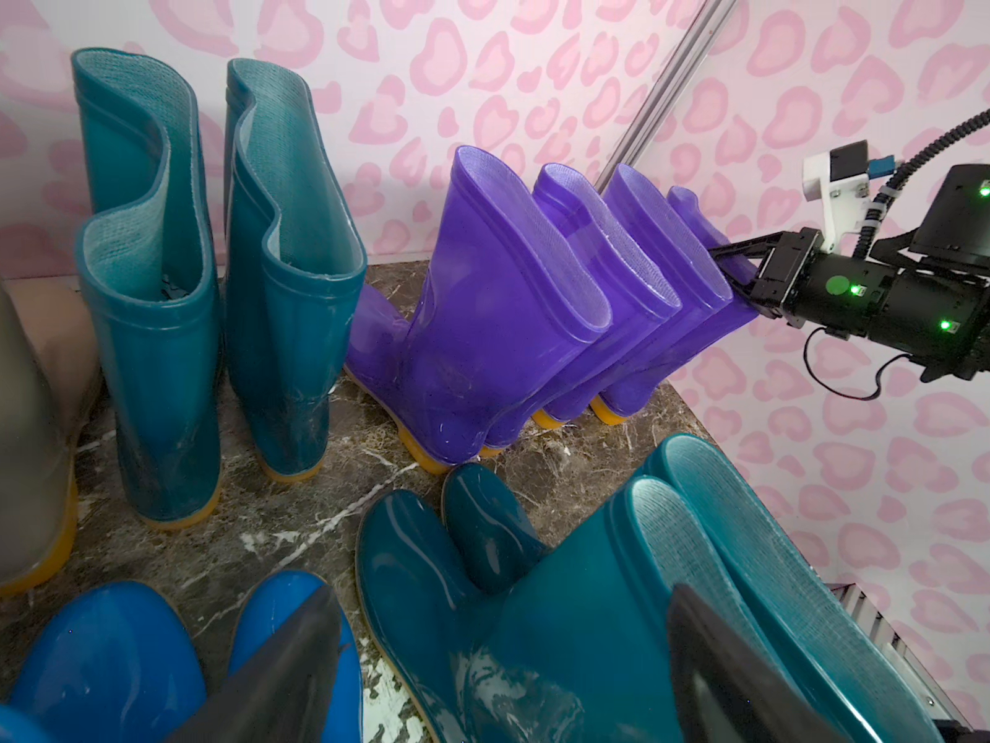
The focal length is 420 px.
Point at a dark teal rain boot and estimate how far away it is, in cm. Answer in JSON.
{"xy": [145, 243], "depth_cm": 16.9}
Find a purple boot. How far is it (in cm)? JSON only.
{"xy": [512, 311], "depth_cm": 28.5}
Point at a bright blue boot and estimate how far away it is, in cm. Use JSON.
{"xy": [108, 685], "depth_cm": 24.4}
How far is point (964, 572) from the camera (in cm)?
54.9
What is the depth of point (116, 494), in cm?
32.9
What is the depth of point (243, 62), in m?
0.23
